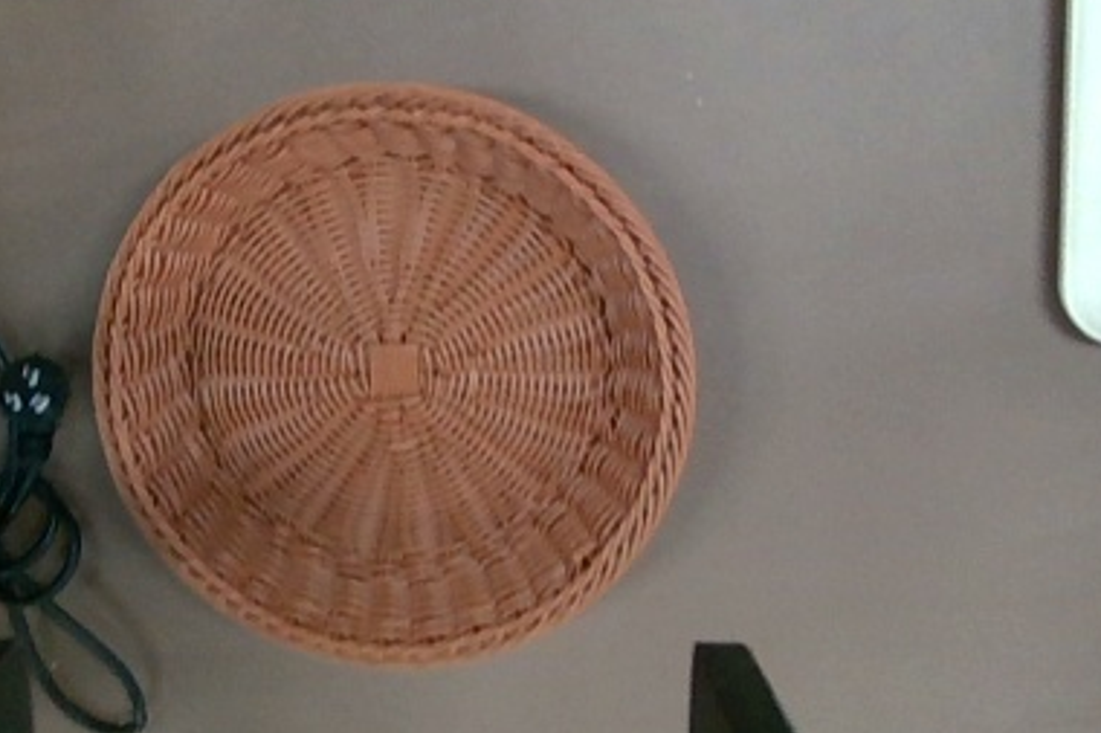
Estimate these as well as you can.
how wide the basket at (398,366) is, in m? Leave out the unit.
0.291

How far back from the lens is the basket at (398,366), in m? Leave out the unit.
0.588

